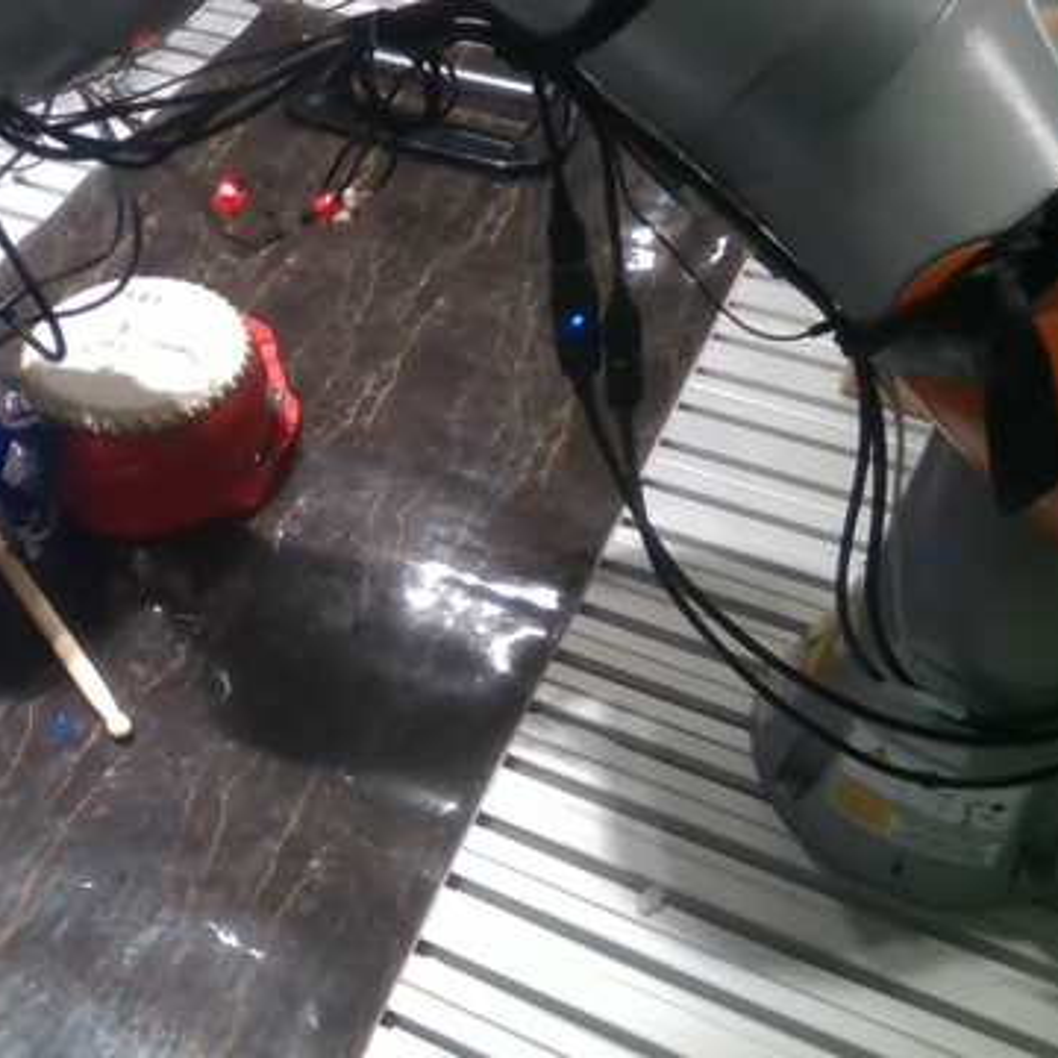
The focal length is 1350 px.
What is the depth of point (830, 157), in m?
0.499
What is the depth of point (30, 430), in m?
0.911
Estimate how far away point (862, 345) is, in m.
0.534
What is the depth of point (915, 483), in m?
0.689
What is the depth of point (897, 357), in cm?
52.2
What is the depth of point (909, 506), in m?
0.689
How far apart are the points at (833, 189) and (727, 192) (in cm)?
4.7
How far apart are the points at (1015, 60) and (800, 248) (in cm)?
9.6
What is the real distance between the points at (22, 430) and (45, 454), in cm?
2.3
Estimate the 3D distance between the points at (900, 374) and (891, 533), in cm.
19.1
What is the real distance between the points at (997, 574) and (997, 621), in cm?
2.3
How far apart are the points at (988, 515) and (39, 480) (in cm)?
61.1
